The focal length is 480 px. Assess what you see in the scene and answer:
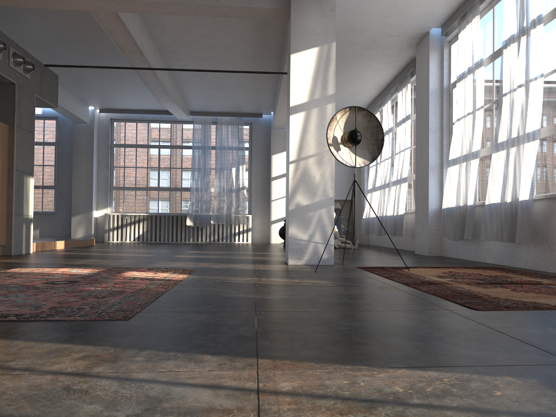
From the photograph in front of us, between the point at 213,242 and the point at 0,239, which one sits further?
the point at 213,242

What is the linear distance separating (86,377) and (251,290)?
2117 millimetres

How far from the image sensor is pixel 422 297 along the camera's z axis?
328cm

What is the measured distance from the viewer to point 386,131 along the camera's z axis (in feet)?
39.3

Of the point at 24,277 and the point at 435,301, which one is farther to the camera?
the point at 24,277

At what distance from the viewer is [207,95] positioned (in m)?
12.7

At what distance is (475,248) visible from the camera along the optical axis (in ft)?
23.5

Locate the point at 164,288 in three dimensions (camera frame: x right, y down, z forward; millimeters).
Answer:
(-1008, 521, 3626)

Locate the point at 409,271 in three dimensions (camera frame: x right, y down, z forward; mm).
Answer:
(1192, 565, 5154)

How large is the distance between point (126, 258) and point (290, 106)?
323 cm

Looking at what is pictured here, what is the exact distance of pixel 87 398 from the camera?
129cm

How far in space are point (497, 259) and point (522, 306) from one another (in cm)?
384

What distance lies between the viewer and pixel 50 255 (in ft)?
24.8

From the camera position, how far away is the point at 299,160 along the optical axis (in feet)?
20.2

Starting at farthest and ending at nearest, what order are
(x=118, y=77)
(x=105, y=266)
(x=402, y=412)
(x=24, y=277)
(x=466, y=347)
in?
(x=118, y=77), (x=105, y=266), (x=24, y=277), (x=466, y=347), (x=402, y=412)

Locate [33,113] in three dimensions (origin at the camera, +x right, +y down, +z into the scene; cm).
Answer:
(-452, -181, 821)

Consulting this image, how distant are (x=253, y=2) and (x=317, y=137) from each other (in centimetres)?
198

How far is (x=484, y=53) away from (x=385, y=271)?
4.10 m

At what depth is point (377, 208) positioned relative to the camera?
12.3 metres

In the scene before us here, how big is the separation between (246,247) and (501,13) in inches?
284

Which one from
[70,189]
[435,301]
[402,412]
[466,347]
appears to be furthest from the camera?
[70,189]

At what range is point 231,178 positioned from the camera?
48.0 ft
